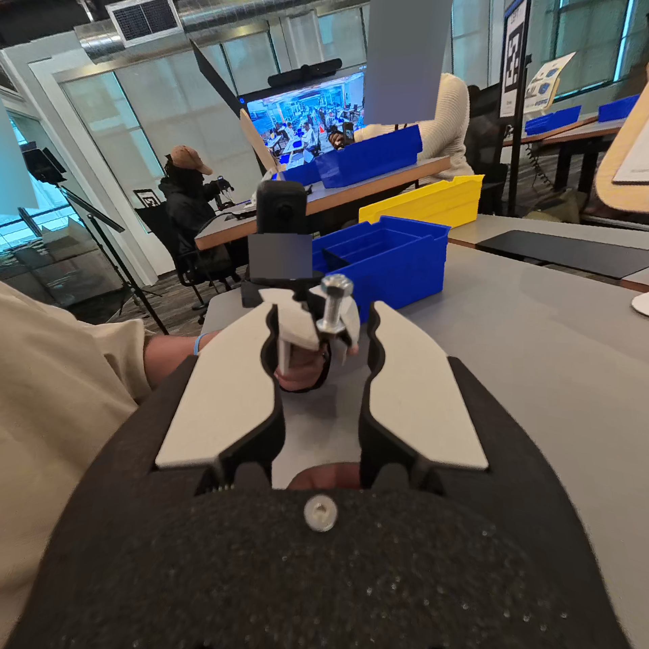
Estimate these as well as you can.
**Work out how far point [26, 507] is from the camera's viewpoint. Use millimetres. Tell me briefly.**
Point [26, 507] lies at roughly 212 mm from the camera.

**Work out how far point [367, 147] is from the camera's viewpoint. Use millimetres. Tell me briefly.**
Point [367, 147] lies at roughly 801 mm from the camera.

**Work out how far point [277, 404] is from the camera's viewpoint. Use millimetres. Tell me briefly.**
Point [277, 404] lies at roughly 75 mm from the camera.

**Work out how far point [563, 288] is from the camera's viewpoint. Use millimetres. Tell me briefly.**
Point [563, 288] lies at roughly 367 mm from the camera.

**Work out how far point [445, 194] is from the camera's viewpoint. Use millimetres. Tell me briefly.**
Point [445, 194] lies at roughly 635 mm from the camera.

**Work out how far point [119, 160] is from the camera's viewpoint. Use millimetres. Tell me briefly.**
Point [119, 160] lies at roughly 3978 mm from the camera.

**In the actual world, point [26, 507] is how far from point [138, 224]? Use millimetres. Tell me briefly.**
Measured in 3D, the distance from point [26, 507] to point [138, 224] is 5203 mm.

